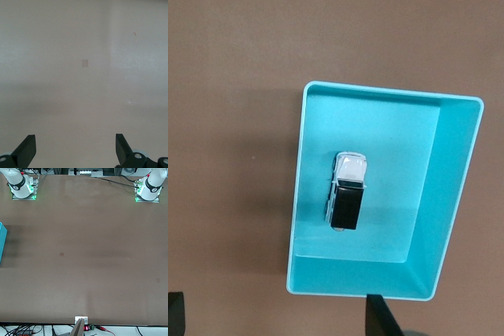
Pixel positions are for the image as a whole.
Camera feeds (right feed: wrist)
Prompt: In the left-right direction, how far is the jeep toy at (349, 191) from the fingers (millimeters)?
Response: The lateral move that lines the hand up with the jeep toy at (349, 191) is 92 millimeters to the right.

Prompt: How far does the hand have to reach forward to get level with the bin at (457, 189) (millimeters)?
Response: Depth-wise, along the approach, the bin at (457, 189) lies in front of the fingers by 284 millimeters.

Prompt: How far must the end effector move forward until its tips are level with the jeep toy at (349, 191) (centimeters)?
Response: Only counting the approach direction, the jeep toy at (349, 191) is forward of the fingertip plane by 31.3 centimeters.

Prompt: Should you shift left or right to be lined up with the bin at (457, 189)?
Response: Relative to my fingers, the bin at (457, 189) is on my right.

